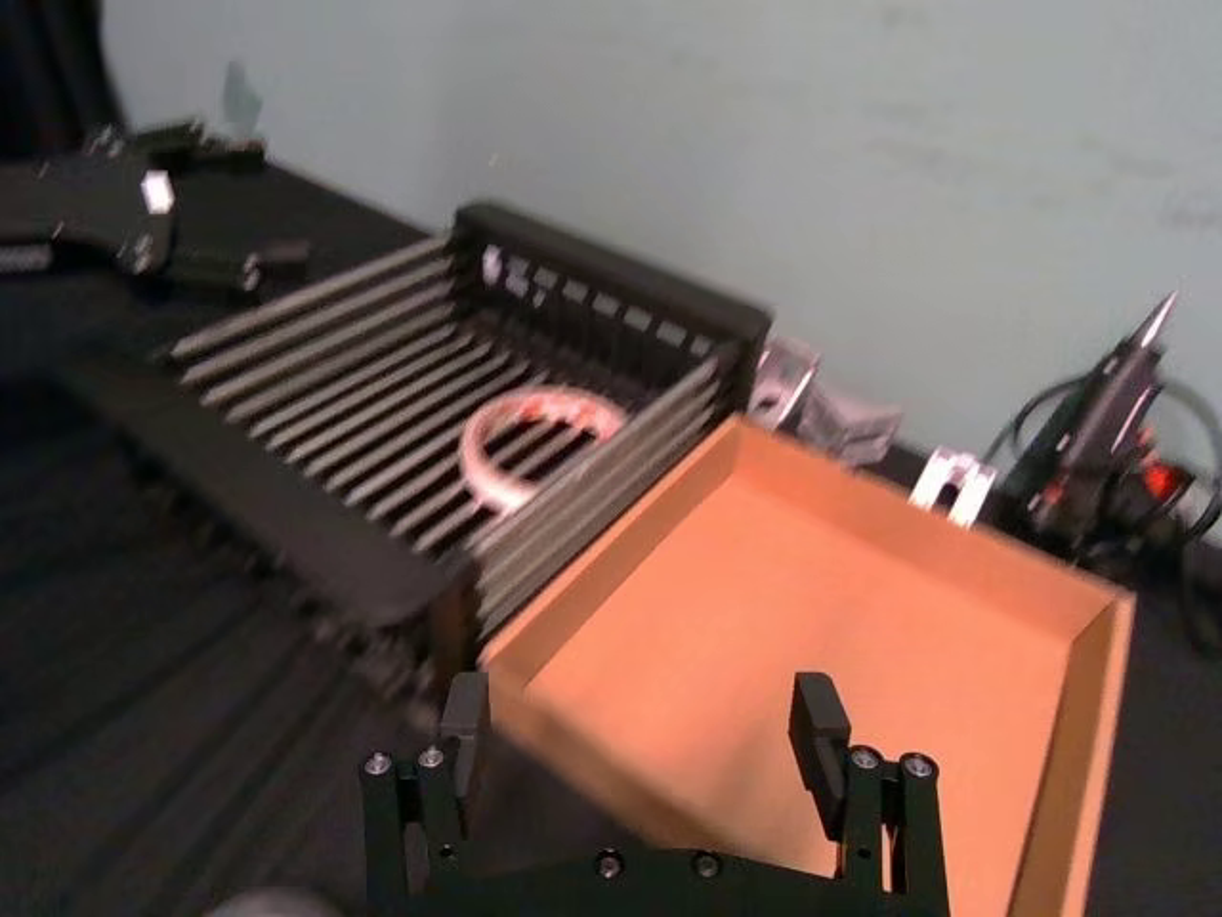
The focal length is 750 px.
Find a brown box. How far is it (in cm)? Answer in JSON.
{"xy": [766, 564], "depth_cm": 37.5}
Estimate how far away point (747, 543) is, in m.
0.385
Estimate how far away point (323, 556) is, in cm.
24.3
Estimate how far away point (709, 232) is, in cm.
49.2
